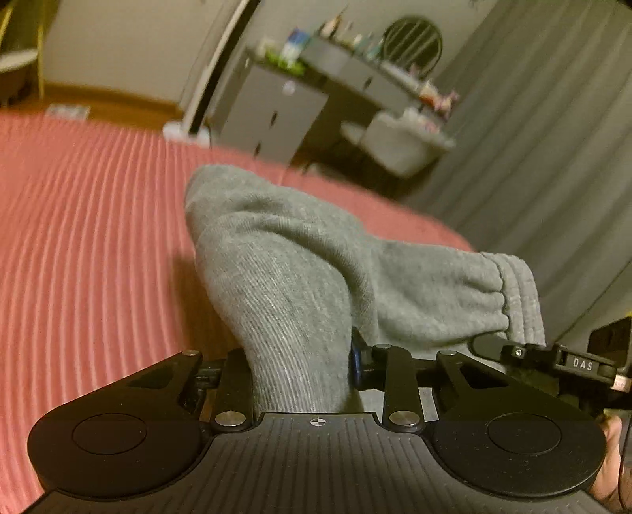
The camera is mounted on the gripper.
Q: From the camera, how far is the pink ribbed bed cover at (91, 237) (meters)? A rough figure will do.
A: Around 0.21 meters.
Q: Checking: how far is point (250, 339) from my camera right now (meters)? A rough figure will do.
A: Around 0.10 meters.
Q: At what distance from the camera does point (132, 306) appear (meters)? A rough figure will do.
A: Around 0.20 meters.
Q: Could you figure out which of point (327, 172) and point (480, 166) is farther away?
A: Point (327, 172).
Q: Find out if point (280, 29) is farther than 0.8 meters from the camera
Reply YES or NO.
A: YES.
Q: Looking at this photo, is point (239, 38) or point (467, 55) farther from where the picture was taken?
A: Point (467, 55).
